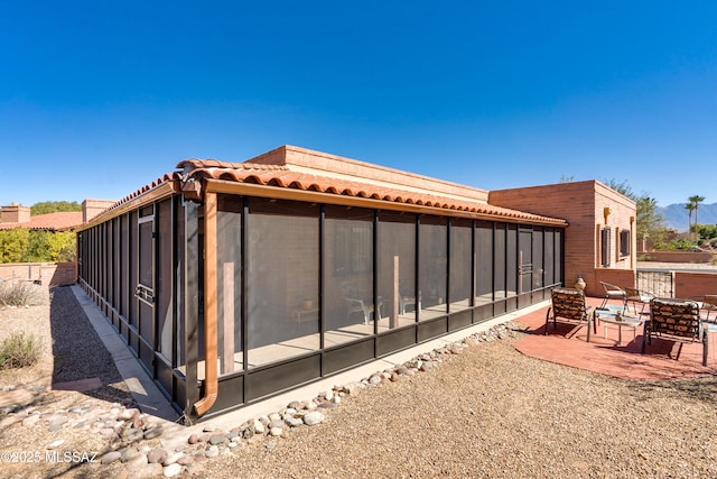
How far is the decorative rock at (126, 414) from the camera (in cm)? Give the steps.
Opposite edges: (116, 416), (139, 413)
Actual size ≈ 27.1 cm
Apparent size = sqrt((139 - 116)^2 + (416 - 413)^2) = 23 px
Focal length ≈ 320 px
Distance from the camera = focal length * actual size / apparent size = 320 * 27.1 / 23 = 377.0 cm
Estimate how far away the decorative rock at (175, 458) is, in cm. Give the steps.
Opposite edges: (163, 464), (184, 453)
Actual size ≈ 22.8 cm
Apparent size = sqrt((184 - 163)^2 + (464 - 453)^2) = 24 px
Distance from the camera = focal length * actual size / apparent size = 320 * 22.8 / 24 = 304.0 cm
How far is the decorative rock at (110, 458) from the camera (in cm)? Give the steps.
Opposite edges: (100, 462), (120, 452)
Actual size ≈ 20.8 cm
Apparent size = sqrt((120 - 100)^2 + (462 - 452)^2) = 22 px
Distance from the camera = focal length * actual size / apparent size = 320 * 20.8 / 22 = 302.5 cm
